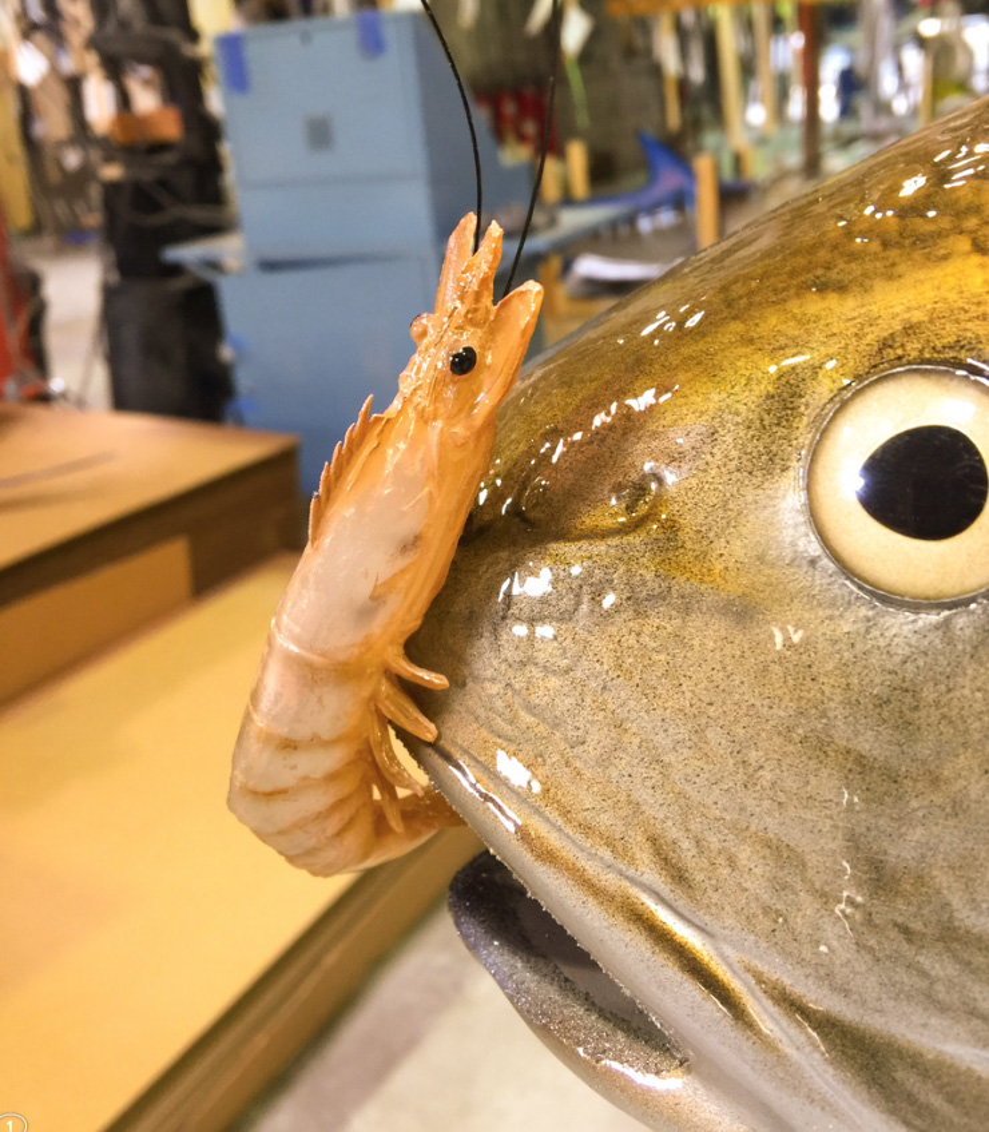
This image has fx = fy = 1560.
In camera coordinates, the blue metal cabinet at (338, 213) has a depth of 14 ft.
The real-world distance between pixel (142, 28) and the blue metal cabinet at (338, 213) is approximately 4 ft.
Measured from the camera, pixel (465, 263) is 5 ft away.
Measured from the camera, pixel (694, 954) is 5 ft away.
Of pixel (142, 28) and pixel (639, 417), the one in front from the camera's view is pixel (639, 417).
distance from pixel (465, 263) to pixel (694, 954) is roughly 2 ft
